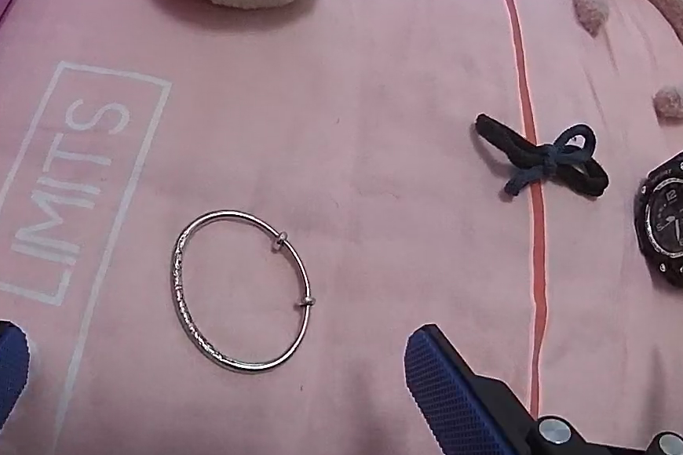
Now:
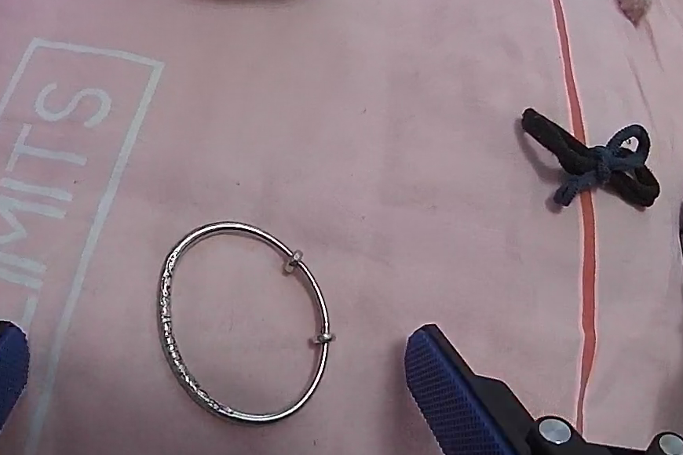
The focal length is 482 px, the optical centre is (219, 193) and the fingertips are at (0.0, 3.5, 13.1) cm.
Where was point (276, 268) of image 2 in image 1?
[266, 246]
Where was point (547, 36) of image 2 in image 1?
[503, 50]
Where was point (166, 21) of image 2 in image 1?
[172, 47]
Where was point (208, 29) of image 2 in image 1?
[208, 54]
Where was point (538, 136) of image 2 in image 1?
[489, 138]
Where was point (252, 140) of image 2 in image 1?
[246, 144]
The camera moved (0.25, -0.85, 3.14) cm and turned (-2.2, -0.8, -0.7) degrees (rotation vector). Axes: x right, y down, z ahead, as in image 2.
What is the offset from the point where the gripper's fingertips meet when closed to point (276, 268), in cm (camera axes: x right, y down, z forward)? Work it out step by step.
Match in image 1: (266, 246)
Lens distortion: small
With the camera's turn undone = (266, 246) rotated by (2.2, 0.8, 0.7) degrees = (272, 228)
Shift in y = 228 − 268 = -40 px
Pixels from centre = 228 − 193 = 35 px
Depth = (focal length × move down − pixels from centre × move ahead) ÷ shift = (482 × (-0.85) − 35 × 3.14) ÷ (-40) = (-409.7 − 109.9) ÷ (-40) = -519.6 ÷ (-40) = 13.0 cm
Right of the camera = (x − centre x) × depth ÷ focal length = (276 − 219) × 13.0 ÷ 482 = 1.5 cm
Down from the camera = (y − centre y) × depth ÷ focal length = (268 − 193) × 13.0 ÷ 482 = 2.0 cm
Offset = (right, down, depth) − fingertips = (1.5, 2.0, 13.0) − (0.0, 3.5, 13.1) = (1.5, -1.5, -0.1) cm
Between the fingers? maybe
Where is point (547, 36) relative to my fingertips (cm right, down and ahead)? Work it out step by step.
Match in image 1: (503, 50)
Lens distortion: too large to triangulate
Depth ≈ 16.9 cm
Right of the camera ≈ 14.5 cm
Down from the camera ≈ -7.0 cm
Offset = (right, down, depth) − fingertips = (14.5, -7.0, 16.9) − (0.0, 3.5, 13.1) = (14.5, -10.5, 3.8) cm
Between the fingers? no
